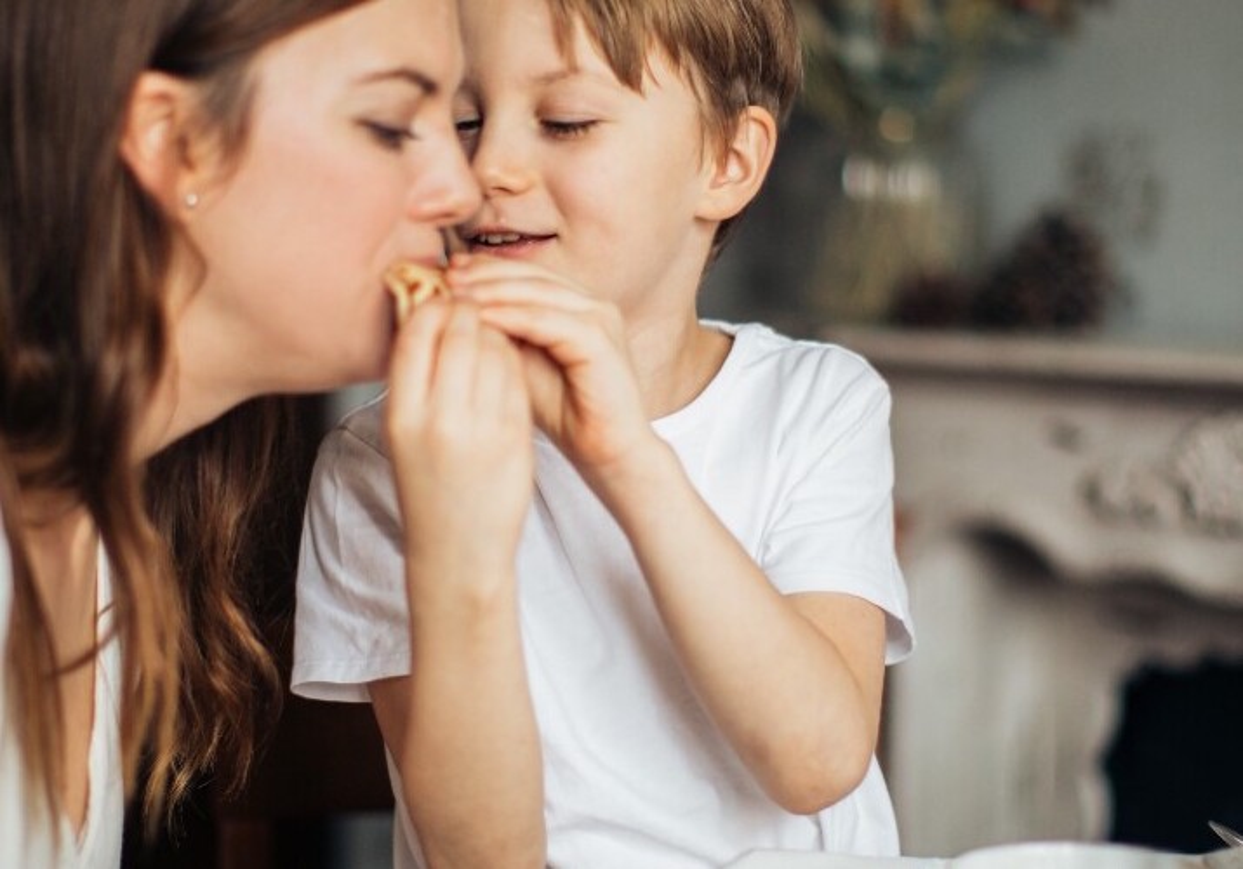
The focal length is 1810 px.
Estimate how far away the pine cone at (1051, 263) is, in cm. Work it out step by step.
Opposite edges: (974, 289), (1115, 289)
Actual size ~ 22.2 cm
Size in the image = 1115 - 974 = 141 px
Distance from the camera = focal length * actual size / size in the image = 1810 * 22.2 / 141 = 285.0 cm
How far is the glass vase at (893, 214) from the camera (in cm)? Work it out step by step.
Opposite edges: (877, 135), (875, 323)
Actual size ~ 30.3 cm
Size in the image = sqrt((877 - 875)**2 + (323 - 135)**2) = 188 px
Distance from the camera = focal length * actual size / size in the image = 1810 * 30.3 / 188 = 291.7 cm
